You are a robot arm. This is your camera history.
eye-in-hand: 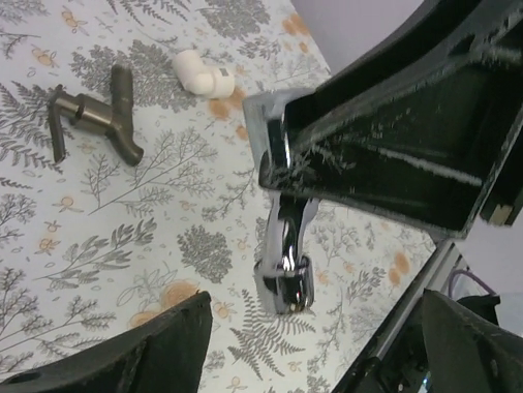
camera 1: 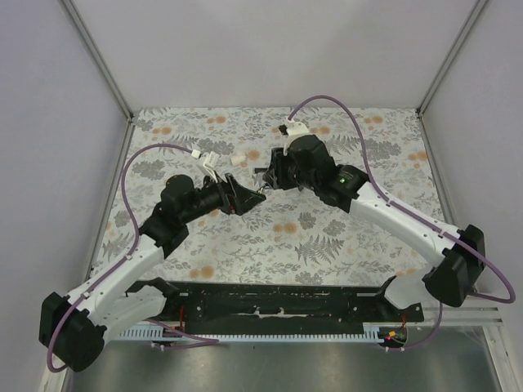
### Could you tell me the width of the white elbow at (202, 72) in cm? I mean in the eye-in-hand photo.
4

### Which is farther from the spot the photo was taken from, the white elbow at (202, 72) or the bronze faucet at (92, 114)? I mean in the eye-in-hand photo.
white elbow

